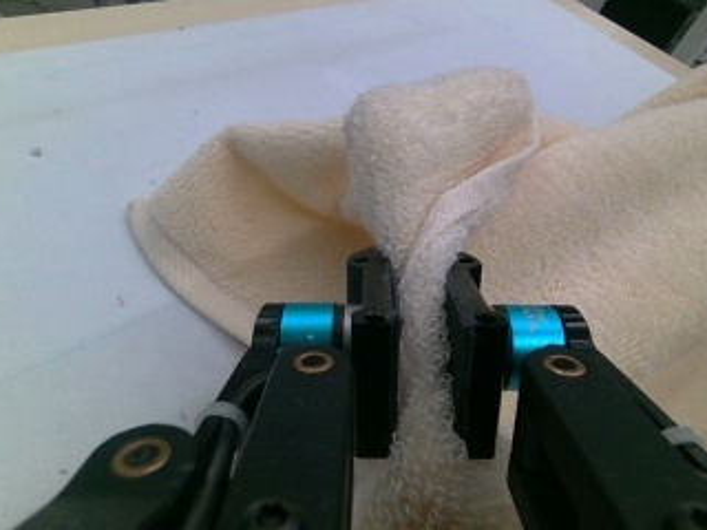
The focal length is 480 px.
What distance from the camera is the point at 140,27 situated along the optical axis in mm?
330

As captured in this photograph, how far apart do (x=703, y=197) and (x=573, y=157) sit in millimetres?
49

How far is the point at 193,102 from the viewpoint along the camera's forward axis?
28.7cm

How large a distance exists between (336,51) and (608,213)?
26.4cm

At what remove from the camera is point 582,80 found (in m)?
0.411

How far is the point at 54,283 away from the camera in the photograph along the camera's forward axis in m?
0.196

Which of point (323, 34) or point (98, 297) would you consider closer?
point (98, 297)

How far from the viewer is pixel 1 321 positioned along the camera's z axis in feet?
0.597

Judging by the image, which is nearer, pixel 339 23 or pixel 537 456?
pixel 537 456

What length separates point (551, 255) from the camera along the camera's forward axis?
15.1cm

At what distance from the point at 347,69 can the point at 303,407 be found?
32.5cm

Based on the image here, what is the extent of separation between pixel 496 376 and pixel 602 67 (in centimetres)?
46.0

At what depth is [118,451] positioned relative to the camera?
5.7cm

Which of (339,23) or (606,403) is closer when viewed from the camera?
(606,403)

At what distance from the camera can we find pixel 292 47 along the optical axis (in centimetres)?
35.1

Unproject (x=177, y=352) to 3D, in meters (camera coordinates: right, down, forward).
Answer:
(-0.068, 0.034, 0.188)

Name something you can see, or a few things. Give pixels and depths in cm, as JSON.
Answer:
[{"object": "towel", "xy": [447, 166], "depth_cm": 12.7}]

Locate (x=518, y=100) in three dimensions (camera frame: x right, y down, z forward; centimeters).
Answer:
(5.1, -5.1, 14.8)
